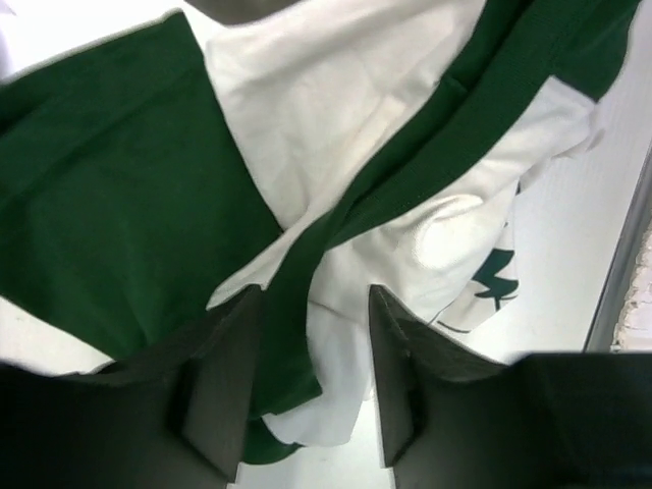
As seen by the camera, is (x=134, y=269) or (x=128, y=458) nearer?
(x=128, y=458)

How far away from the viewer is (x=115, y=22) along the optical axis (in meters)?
0.192

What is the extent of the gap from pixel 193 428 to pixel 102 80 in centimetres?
17.0

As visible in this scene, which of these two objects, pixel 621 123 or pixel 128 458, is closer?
pixel 128 458

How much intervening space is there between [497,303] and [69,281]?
0.221 metres

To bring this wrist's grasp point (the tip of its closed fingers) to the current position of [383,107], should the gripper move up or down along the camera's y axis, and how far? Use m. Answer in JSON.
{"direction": "up", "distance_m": 0.073}

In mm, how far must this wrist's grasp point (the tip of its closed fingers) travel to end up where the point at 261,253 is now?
61

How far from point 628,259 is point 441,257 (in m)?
0.193

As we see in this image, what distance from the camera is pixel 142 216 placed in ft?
0.655

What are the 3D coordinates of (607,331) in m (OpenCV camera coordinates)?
(0.210, 0.061, 0.296)

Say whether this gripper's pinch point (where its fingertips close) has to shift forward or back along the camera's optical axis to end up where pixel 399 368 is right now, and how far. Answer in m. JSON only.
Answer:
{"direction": "back", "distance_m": 0.069}

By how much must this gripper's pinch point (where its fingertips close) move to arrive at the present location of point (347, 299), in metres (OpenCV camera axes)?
(0.015, 0.007, 0.042)

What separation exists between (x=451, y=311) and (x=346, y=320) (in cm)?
6.2

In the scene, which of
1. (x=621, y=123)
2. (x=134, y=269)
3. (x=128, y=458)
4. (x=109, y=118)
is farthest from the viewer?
(x=621, y=123)

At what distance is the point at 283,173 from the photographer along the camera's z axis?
0.183 m

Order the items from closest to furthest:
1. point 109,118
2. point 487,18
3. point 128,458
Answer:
1. point 128,458
2. point 487,18
3. point 109,118

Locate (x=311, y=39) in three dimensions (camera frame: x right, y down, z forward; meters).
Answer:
(-0.006, -0.077, 0.145)

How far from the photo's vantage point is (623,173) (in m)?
0.269

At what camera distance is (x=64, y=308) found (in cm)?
20.1

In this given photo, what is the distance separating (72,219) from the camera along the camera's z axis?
19.3 cm

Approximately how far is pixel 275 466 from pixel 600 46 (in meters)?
0.287

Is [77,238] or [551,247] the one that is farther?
[551,247]

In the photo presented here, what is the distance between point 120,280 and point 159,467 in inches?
6.52

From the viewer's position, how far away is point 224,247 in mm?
202

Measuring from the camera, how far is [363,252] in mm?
185

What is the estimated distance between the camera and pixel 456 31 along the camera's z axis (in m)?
0.145

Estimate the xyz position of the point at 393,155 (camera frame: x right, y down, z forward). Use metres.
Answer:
(0.025, -0.037, 0.156)
